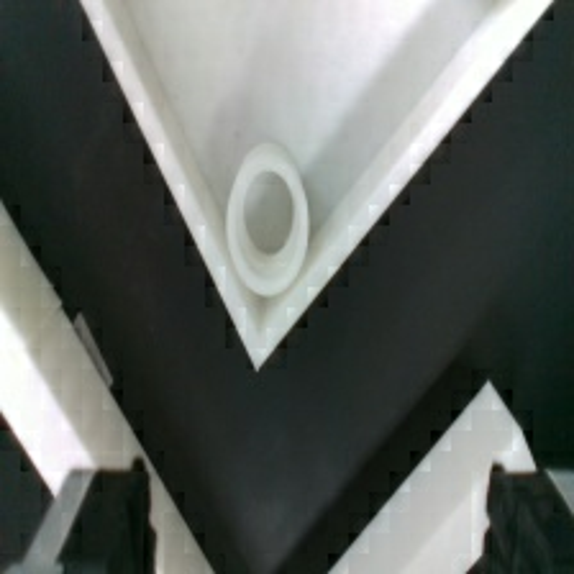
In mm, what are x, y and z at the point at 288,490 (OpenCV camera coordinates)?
(-1, 61, 209)

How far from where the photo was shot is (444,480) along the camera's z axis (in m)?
0.191

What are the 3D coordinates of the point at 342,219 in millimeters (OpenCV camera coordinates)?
(21, -15, 165)

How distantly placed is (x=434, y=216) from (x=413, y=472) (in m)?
0.072

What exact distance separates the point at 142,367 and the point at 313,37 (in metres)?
0.117

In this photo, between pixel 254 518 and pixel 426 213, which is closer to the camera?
pixel 426 213

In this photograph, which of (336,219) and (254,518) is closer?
(336,219)

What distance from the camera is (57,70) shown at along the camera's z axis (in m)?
0.171

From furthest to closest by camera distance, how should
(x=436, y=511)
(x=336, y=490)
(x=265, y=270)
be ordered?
(x=336, y=490), (x=436, y=511), (x=265, y=270)

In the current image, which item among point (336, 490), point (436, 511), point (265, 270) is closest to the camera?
point (265, 270)

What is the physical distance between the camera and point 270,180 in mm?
180

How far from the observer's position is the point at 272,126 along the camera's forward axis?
6.85 inches

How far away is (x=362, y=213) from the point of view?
6.03 inches

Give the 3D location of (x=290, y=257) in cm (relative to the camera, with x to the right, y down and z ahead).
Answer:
(0.0, -0.6, 16.2)

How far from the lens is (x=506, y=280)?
0.638ft

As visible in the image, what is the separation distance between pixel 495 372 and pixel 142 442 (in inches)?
6.96

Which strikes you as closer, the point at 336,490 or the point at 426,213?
the point at 426,213

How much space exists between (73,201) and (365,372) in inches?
5.59

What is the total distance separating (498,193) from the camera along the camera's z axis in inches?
7.36

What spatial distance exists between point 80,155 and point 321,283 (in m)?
0.110

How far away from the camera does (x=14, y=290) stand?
0.165 metres

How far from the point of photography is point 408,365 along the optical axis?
20.0 centimetres
